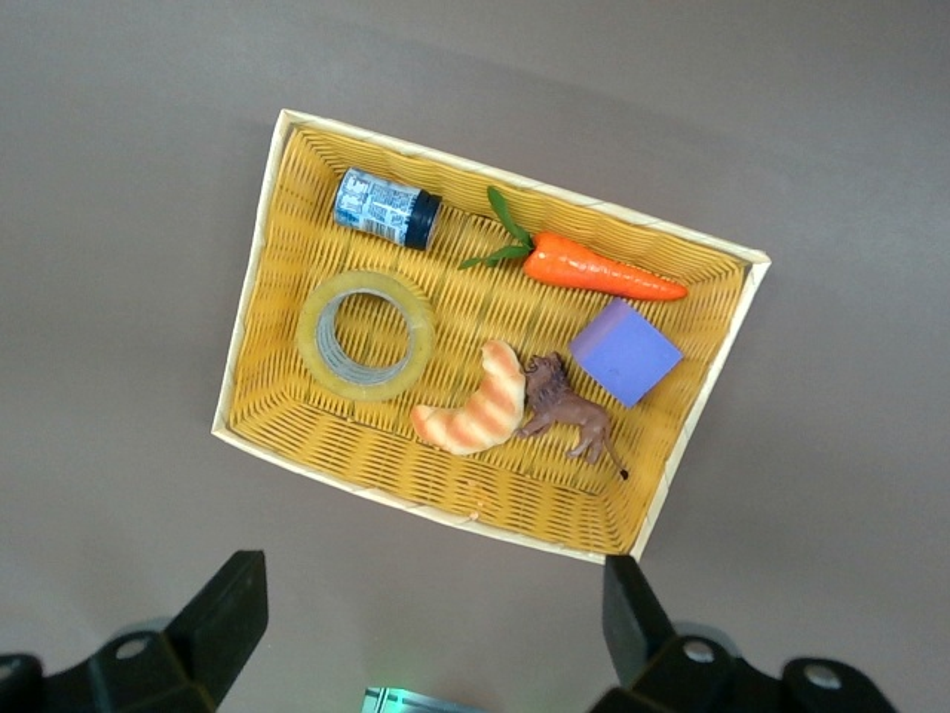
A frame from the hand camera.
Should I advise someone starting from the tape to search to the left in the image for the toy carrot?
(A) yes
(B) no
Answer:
B
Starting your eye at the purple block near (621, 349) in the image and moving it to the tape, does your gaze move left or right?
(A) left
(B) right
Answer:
A
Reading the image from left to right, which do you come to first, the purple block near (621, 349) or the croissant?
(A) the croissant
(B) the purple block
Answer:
A
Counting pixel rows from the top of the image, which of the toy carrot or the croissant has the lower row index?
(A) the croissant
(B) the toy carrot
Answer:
B
